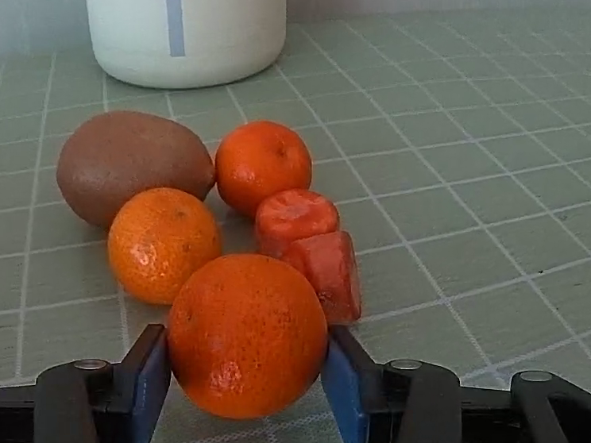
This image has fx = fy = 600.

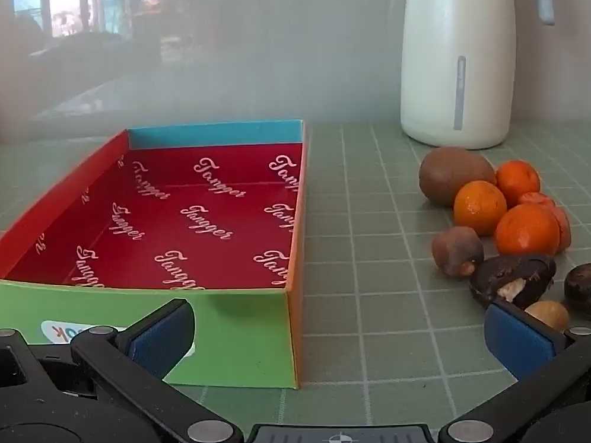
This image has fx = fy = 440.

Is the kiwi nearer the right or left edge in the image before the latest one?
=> Left.
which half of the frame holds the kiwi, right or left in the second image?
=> Right.
